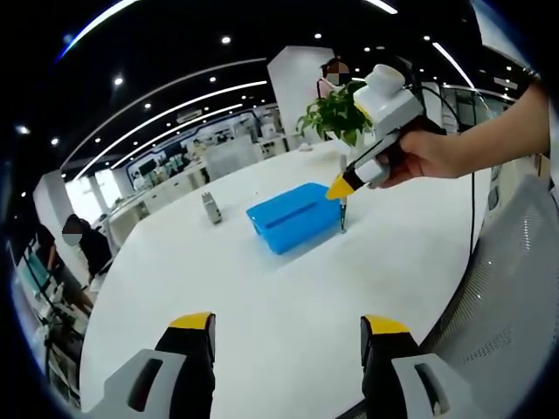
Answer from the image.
The picture puts the surface at (277, 230) at a depth of 28.8 centimeters.
Between the surface at (215, 238) and the surface at (164, 146), the one more in the foreground is the surface at (215, 238).
Between the potted plant located at (337, 114) and the surface at (392, 302), the lens is nearest to the surface at (392, 302).
Between the surface at (257, 167) and the surface at (139, 296), the more distant from the lens is the surface at (257, 167).
